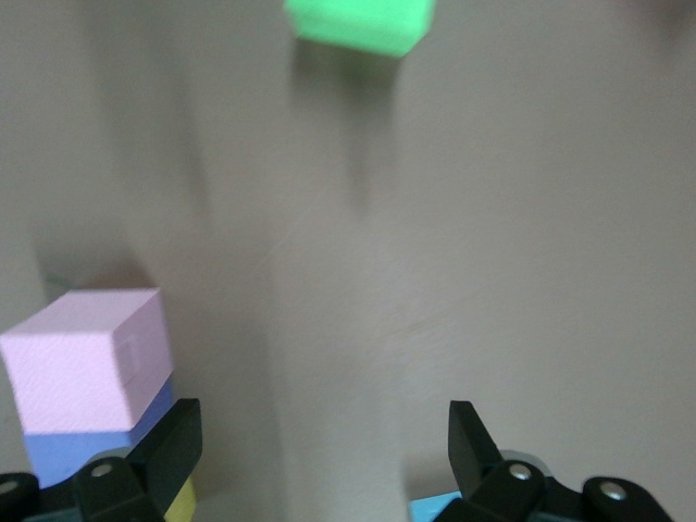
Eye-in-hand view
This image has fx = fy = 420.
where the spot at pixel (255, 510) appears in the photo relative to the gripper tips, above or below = below
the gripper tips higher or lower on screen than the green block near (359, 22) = lower
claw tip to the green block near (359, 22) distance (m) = 0.17
